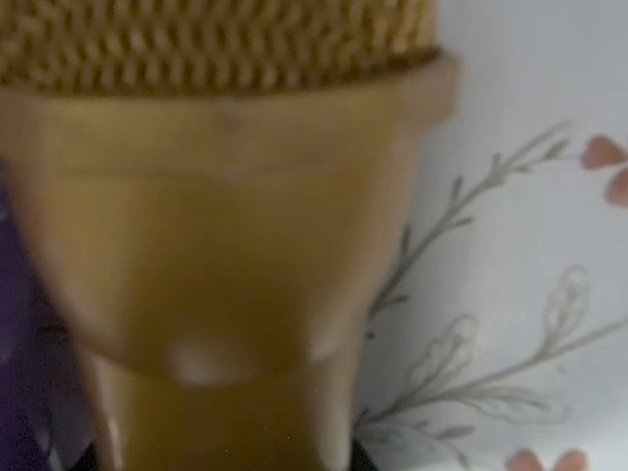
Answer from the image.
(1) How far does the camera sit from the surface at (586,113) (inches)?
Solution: 3.2 in
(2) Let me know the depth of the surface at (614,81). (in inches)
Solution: 3.1 in
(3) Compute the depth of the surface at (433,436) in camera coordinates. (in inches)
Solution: 4.0 in
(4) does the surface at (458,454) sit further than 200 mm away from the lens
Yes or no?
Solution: no
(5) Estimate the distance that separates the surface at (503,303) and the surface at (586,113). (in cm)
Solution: 3.0 cm
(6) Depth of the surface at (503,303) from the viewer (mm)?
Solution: 92 mm
